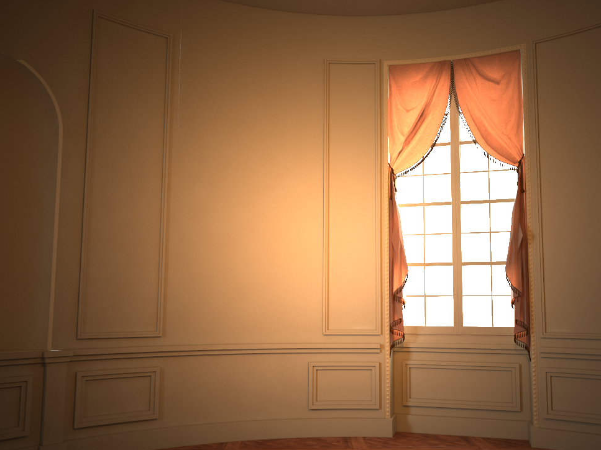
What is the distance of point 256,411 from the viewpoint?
5.15 m

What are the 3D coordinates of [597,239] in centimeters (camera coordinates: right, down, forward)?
(258, 13, 465)

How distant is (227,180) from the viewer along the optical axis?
212 inches

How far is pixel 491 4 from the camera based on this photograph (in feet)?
18.0

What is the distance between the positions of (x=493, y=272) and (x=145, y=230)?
3.32m

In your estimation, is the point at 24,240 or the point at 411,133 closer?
the point at 24,240

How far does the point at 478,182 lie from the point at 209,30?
10.0ft

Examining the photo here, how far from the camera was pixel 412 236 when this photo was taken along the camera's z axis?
5632 millimetres

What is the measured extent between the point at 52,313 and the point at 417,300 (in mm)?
3322

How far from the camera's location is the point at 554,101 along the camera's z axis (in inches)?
199

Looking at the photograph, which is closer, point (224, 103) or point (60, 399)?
point (60, 399)

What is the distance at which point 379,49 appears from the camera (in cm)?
576

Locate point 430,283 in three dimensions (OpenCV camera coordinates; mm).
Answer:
(1316, 598, 5501)

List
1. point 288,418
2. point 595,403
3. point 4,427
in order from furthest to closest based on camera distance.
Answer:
1. point 288,418
2. point 595,403
3. point 4,427

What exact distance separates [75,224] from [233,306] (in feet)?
5.10

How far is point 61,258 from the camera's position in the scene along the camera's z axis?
4550 millimetres

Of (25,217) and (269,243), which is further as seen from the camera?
(269,243)

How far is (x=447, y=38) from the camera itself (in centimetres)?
562

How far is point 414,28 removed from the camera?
573 centimetres

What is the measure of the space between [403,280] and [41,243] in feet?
10.4

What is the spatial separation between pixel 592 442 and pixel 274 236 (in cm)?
337

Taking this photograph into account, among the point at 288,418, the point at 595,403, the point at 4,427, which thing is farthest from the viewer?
the point at 288,418

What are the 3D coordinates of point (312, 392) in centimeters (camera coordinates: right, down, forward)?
(12, 162, 524)
